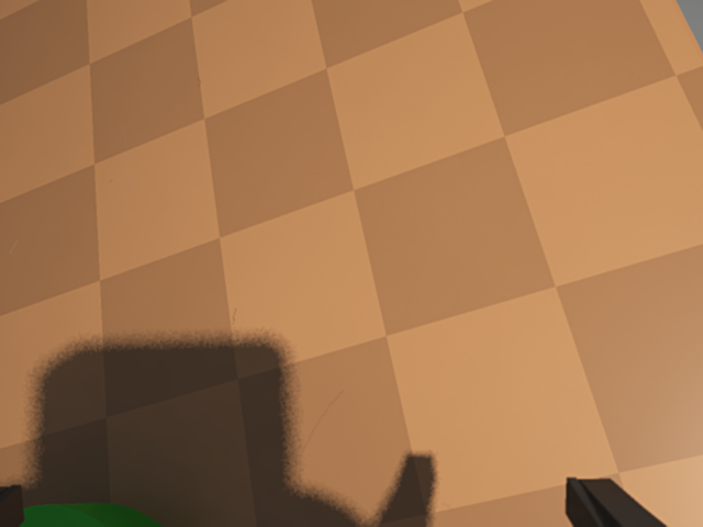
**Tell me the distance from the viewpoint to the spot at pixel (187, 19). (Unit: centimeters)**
27.4cm

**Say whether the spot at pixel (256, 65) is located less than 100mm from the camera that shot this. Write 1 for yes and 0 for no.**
0

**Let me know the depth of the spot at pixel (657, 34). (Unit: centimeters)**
20.0cm

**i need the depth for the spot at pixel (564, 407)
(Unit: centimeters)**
17.7cm

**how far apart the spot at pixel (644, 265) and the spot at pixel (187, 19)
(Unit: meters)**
0.205m

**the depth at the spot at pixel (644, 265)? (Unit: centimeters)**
18.1cm

